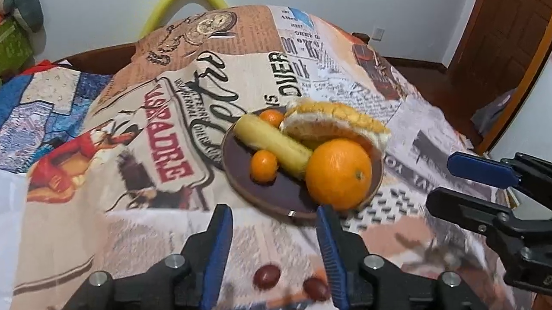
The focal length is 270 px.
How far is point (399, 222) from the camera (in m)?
0.262
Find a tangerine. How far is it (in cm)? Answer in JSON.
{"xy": [339, 168], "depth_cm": 22.5}
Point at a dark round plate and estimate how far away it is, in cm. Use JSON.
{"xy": [283, 197], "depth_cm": 27.1}
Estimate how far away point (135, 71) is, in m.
0.490
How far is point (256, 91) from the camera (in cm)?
42.5
